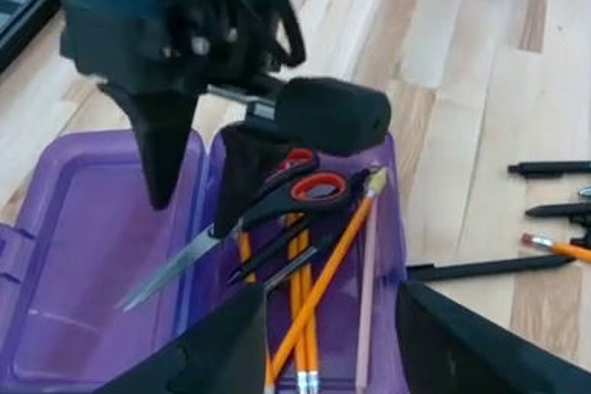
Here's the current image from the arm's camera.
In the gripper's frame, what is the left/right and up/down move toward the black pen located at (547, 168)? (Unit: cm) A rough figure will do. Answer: You'd move 20 cm to the right and 4 cm down.
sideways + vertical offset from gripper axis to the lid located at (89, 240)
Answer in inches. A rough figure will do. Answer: The sideways and vertical offset from the gripper's axis to the lid located at (89, 240) is 6 in to the left and 4 in down.
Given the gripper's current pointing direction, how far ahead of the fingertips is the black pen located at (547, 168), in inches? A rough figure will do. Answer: Close to 12 in.
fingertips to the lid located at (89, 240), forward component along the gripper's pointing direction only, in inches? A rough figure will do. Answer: About 10 in, forward only.
